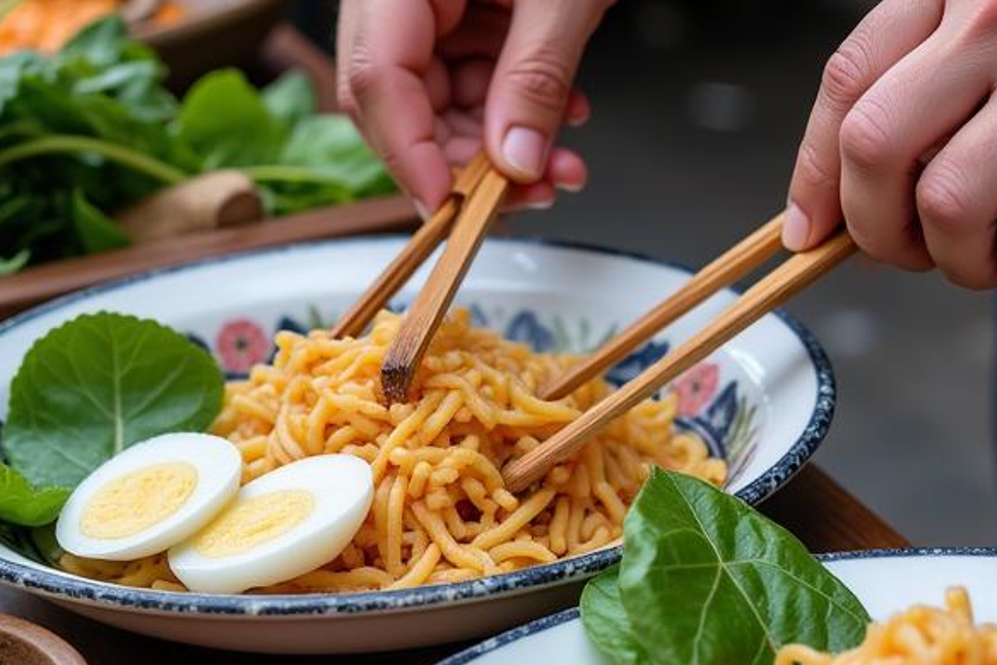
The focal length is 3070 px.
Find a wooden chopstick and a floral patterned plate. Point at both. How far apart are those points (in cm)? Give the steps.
Wooden chopstick: pixel (681, 354), depth: about 85.8 cm
Floral patterned plate: pixel (306, 294), depth: about 98.0 cm
Gap in the image plane: about 11.8 cm
Depth gap = 98.0 - 85.8 = 12.2 cm
Straight-line distance = sqrt(gap in the image plane^2 + depth gap^2) = sqrt(11.8^2 + 12.2^2) = 17.0 cm
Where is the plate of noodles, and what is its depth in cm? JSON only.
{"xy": [411, 447], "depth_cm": 86.4}
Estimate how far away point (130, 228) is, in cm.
104.7
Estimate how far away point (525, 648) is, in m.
0.767
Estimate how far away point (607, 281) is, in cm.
97.9
